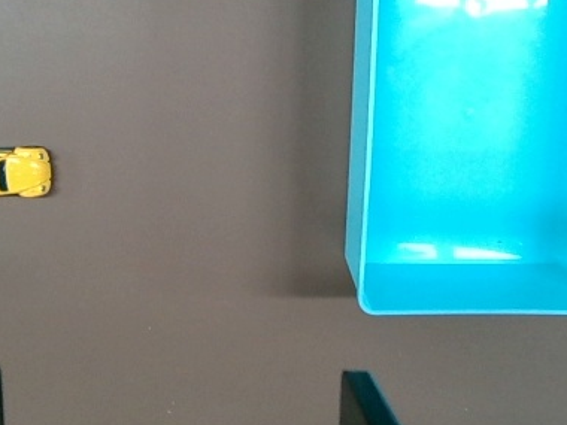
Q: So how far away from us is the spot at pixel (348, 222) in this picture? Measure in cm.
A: 56.6
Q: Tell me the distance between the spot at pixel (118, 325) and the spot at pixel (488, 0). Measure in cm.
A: 47.5
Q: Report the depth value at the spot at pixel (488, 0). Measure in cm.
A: 54.3
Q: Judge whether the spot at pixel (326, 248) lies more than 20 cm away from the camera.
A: yes
